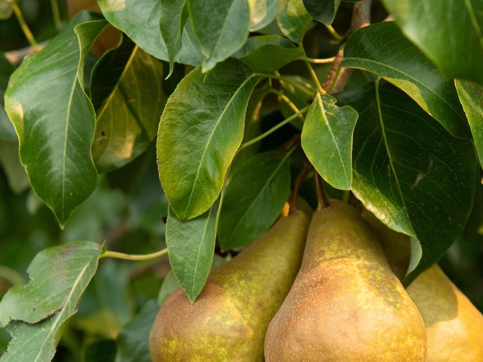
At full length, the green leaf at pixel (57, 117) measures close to 10.1 centimeters.
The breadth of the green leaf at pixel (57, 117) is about 4.0 centimeters.
